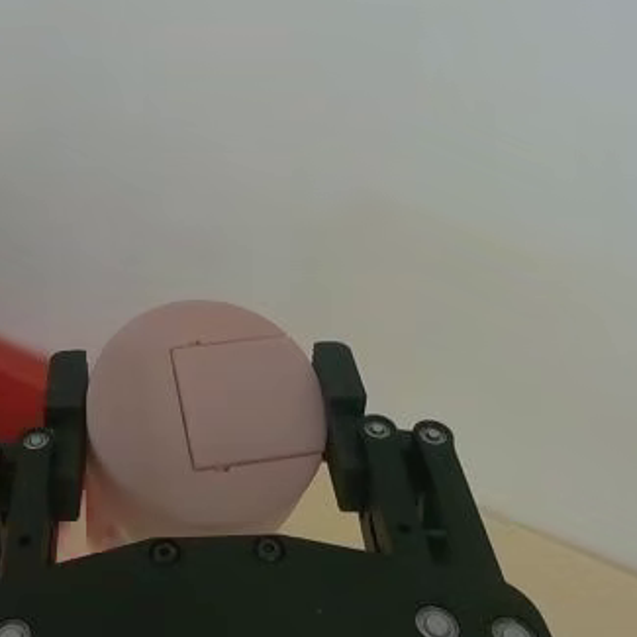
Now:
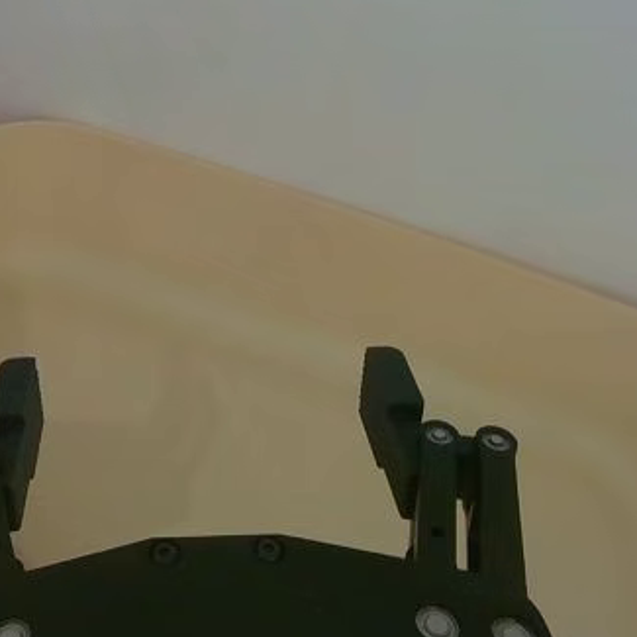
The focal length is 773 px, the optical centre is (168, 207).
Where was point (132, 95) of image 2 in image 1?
hidden
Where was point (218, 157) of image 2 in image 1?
hidden
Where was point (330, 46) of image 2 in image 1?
[476, 388]
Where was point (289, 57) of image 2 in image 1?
[437, 391]
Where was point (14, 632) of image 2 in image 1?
on the gripper
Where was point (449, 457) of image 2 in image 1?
on the gripper
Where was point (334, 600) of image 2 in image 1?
on the gripper
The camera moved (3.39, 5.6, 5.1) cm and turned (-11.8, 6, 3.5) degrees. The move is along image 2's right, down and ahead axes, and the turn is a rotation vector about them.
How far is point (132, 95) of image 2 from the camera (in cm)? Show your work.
Same point in image 1: hidden, so can't triangulate
Depth ≈ 30.5 cm
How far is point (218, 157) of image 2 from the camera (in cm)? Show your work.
Same point in image 1: hidden, so can't triangulate
Depth ≈ 31.4 cm
